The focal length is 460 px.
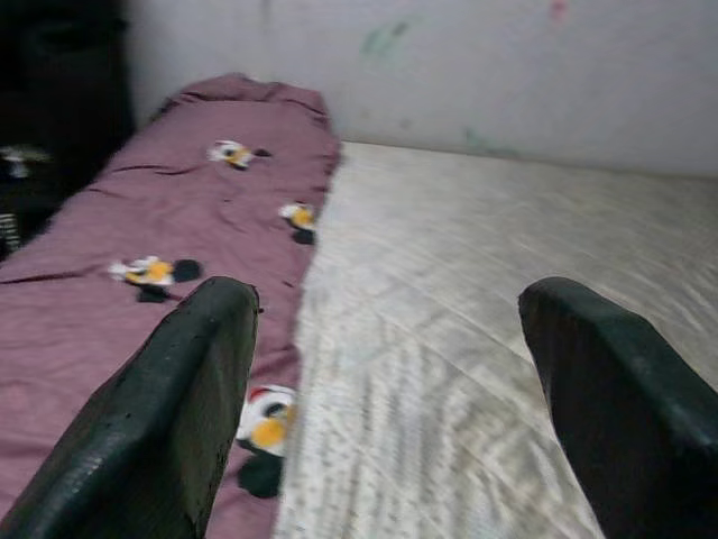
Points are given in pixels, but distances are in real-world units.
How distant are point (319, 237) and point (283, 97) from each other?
52.6 cm

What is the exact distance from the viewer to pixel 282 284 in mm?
715

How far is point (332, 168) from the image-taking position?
1.099m

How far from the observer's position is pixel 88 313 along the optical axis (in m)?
0.638

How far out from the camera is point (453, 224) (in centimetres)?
95.8

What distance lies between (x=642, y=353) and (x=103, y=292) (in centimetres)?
73.8

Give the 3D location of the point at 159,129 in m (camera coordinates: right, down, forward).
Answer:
(-0.473, -0.318, 1.084)

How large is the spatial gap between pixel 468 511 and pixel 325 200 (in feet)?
2.242

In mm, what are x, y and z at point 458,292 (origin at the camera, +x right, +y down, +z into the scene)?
(166, 48, 767)

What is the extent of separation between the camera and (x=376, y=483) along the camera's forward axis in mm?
484

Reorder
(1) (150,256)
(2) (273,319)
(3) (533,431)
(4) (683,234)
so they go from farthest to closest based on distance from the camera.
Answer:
(4) (683,234), (1) (150,256), (2) (273,319), (3) (533,431)

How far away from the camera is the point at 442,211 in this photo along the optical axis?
1001 mm

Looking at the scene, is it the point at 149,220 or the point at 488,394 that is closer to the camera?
the point at 488,394

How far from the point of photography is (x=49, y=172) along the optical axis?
3.482 feet

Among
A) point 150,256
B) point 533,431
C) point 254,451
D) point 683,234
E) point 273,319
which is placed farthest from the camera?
point 683,234

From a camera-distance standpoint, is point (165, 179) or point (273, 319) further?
point (165, 179)

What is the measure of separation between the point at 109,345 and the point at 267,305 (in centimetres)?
20.9

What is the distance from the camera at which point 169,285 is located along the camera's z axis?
2.265 feet

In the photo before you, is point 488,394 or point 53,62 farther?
point 53,62

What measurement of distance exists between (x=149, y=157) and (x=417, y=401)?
790mm

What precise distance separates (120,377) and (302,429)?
0.502 m

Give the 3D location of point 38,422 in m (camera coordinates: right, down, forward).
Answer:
(-0.342, 0.170, 0.488)

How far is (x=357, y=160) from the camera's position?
3.941 feet
